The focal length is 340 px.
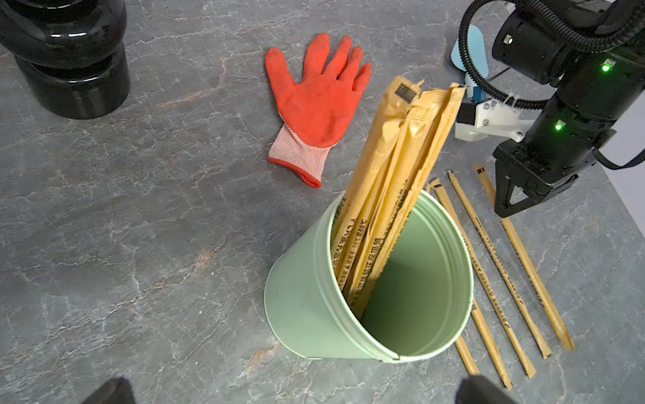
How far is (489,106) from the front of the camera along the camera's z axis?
40.2 centimetres

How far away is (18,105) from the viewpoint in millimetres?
298

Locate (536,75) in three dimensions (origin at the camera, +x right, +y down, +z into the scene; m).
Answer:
(0.192, -0.108, 0.330)

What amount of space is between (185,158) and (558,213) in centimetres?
53.6

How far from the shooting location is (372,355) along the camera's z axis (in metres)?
0.195

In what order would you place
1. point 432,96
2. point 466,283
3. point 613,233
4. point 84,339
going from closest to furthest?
point 432,96 → point 466,283 → point 84,339 → point 613,233

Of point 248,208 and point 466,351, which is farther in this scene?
point 466,351

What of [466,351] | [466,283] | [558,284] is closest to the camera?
[466,283]

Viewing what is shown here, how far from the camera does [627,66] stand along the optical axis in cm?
28.6

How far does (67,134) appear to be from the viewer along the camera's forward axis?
306 mm

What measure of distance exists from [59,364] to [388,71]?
1.663 feet

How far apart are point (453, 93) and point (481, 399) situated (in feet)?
0.417

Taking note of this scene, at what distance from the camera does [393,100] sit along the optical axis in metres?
0.174

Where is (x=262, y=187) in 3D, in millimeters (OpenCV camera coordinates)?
(-67, -15, 367)

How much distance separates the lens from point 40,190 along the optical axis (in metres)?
0.280

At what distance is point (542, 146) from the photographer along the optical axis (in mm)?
355

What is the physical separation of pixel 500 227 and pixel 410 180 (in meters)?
0.351

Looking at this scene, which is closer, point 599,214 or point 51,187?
point 51,187

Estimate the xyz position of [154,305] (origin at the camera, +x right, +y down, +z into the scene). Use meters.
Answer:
(-0.149, 0.085, 0.283)

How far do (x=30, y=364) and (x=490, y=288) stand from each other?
0.471 meters

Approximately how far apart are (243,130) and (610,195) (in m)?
0.614

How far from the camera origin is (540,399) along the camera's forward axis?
40.4cm

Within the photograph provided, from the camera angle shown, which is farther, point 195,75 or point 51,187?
point 195,75
